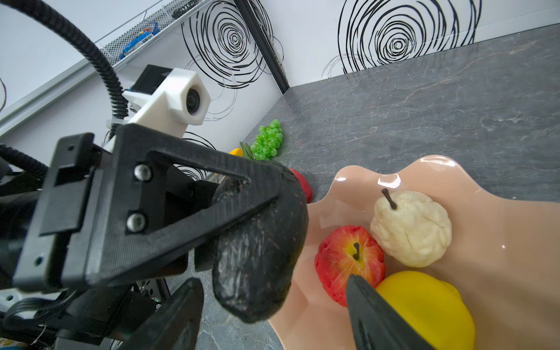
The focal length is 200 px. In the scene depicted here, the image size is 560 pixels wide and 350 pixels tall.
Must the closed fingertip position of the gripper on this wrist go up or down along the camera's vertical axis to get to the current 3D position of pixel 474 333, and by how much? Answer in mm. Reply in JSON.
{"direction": "down", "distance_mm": 56}

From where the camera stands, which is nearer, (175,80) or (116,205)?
(116,205)

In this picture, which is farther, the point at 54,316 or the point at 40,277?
the point at 54,316

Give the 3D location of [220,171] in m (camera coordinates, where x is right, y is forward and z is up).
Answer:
(-0.026, 0.096, 0.001)

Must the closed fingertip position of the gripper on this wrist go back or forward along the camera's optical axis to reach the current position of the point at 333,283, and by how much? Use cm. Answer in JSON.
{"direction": "forward", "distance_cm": 8.6}

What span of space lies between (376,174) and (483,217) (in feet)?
0.329

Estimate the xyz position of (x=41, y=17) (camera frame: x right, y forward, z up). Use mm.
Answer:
(-116, 98, 73)

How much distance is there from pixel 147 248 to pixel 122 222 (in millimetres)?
15

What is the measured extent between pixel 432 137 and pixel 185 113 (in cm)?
35.0

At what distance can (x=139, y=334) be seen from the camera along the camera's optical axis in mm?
61

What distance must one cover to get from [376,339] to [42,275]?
0.402ft

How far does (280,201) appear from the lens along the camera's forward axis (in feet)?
0.317

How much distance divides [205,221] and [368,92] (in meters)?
0.514

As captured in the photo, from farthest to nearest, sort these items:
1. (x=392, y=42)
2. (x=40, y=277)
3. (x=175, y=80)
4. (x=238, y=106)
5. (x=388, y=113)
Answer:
(x=238, y=106), (x=392, y=42), (x=388, y=113), (x=175, y=80), (x=40, y=277)

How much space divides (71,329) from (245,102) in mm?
691

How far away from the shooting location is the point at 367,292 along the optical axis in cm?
7.8

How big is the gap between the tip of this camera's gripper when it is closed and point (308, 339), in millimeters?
141

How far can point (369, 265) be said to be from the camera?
0.573 feet

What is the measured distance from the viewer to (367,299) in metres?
0.074

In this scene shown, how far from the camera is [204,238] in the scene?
0.086 meters

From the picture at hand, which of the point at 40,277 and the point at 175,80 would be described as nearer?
the point at 40,277

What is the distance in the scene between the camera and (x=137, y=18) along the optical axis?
46.8cm

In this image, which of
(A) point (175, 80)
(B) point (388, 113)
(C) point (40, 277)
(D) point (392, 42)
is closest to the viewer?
(C) point (40, 277)

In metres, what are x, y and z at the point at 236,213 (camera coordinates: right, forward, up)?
(-0.017, 0.089, -0.017)

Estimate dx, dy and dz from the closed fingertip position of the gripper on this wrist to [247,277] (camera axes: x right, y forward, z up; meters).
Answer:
(-0.010, -0.010, 0.009)

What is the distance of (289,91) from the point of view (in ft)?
2.526

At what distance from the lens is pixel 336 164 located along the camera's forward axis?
37.7 centimetres
